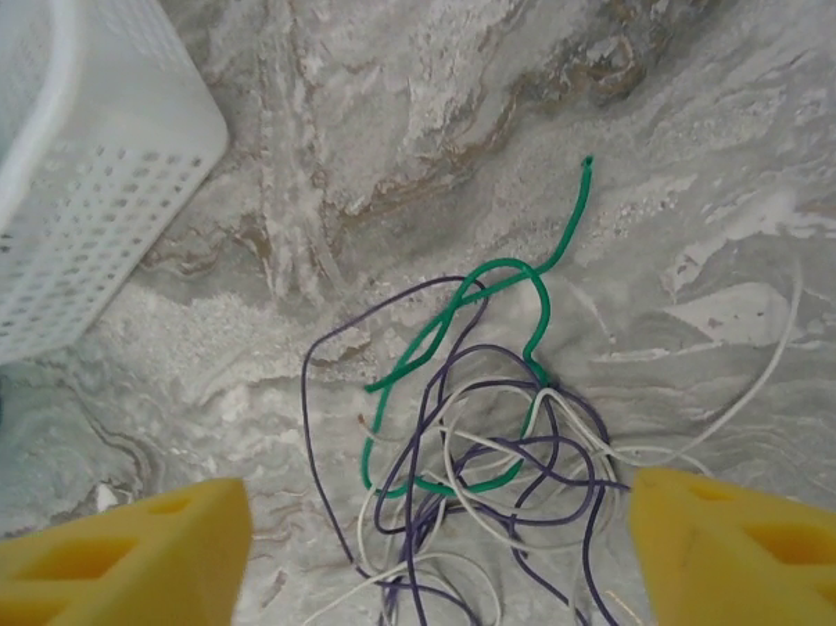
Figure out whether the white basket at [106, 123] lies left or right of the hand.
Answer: left
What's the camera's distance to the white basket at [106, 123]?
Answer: 22 cm
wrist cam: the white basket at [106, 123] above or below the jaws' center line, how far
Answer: 4 cm up
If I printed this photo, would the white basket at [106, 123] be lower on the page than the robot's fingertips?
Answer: no
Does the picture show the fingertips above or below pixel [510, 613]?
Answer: above
